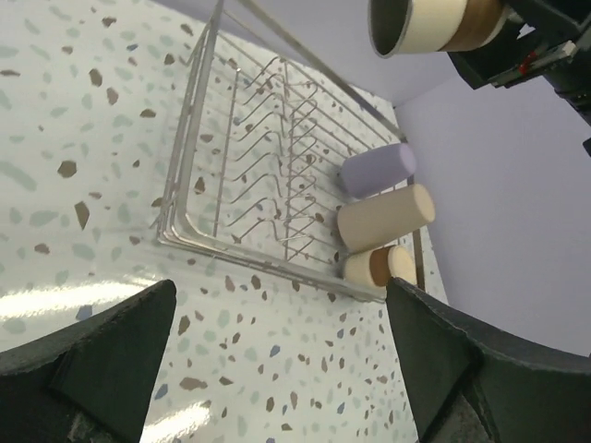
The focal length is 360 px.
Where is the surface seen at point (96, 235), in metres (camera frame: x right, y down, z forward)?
(-0.194, 0.011, 0.338)

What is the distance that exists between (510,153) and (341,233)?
48.6 cm

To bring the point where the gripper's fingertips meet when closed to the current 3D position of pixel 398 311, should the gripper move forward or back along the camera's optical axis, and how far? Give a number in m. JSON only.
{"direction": "back", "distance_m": 0.018}

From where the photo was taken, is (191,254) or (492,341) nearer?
(492,341)

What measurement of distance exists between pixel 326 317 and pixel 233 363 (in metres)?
0.174

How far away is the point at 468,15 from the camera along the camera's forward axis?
0.241 meters

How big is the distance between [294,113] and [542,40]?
39.5cm

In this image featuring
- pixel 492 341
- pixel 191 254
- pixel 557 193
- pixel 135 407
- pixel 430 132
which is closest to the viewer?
pixel 492 341

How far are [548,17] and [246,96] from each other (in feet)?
1.283

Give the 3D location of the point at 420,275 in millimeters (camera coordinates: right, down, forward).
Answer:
(179, 77, 541)

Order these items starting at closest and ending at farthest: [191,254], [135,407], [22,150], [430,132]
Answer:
[135,407], [22,150], [191,254], [430,132]

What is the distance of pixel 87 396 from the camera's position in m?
0.084

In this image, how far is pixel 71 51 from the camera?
367mm

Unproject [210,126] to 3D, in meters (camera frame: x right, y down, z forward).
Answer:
(-0.120, -0.128, 0.472)

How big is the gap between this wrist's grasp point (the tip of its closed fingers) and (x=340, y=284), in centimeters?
33.1

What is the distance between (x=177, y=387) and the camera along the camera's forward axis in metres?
0.354

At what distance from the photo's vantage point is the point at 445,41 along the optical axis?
25.3cm

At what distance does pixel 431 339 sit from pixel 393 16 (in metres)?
0.265

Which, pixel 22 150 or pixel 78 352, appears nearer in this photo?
pixel 78 352

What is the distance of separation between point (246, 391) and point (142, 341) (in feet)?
1.079

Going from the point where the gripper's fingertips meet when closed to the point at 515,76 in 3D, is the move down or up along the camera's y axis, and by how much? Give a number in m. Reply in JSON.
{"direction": "up", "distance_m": 0.150}

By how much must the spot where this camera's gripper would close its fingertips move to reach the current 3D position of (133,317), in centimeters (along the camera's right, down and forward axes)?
(-4.3, 0.4, -4.0)

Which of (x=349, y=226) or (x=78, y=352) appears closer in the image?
(x=78, y=352)

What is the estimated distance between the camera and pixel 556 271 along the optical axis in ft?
2.426

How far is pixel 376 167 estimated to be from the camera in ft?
1.919

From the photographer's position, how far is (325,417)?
0.481 meters

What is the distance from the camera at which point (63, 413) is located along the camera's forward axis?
0.248 feet
